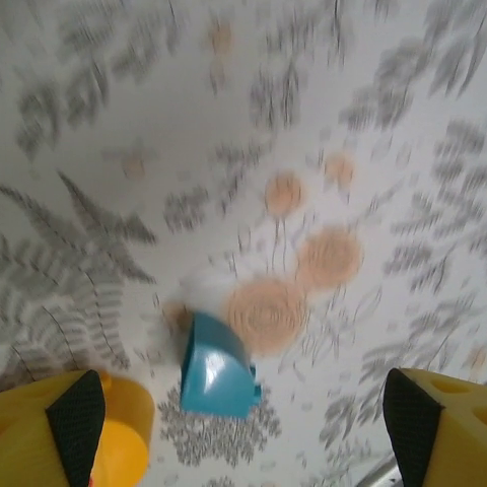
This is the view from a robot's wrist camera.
1. If the orange brick seen at (x=126, y=431)'s image x-coordinate (increasing rightward) were mistakenly reported using the teal brick seen at (x=214, y=368)'s, would the value be too large or too small?
too large
2. To approach the teal brick seen at (x=214, y=368) from the side away from the orange brick seen at (x=126, y=431), do I come in from the left or right, in the camera view?
right
